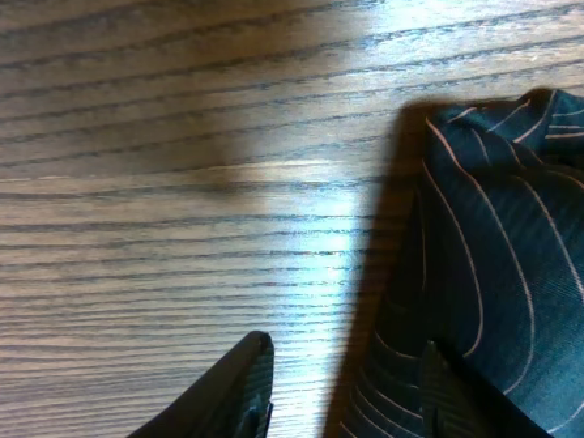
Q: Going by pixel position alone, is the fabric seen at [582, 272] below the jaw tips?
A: No.
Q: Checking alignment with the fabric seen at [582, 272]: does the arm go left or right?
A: Right for the fabric seen at [582, 272].
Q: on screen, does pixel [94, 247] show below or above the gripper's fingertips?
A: Pixel [94, 247] appears above the gripper's fingertips in the image.
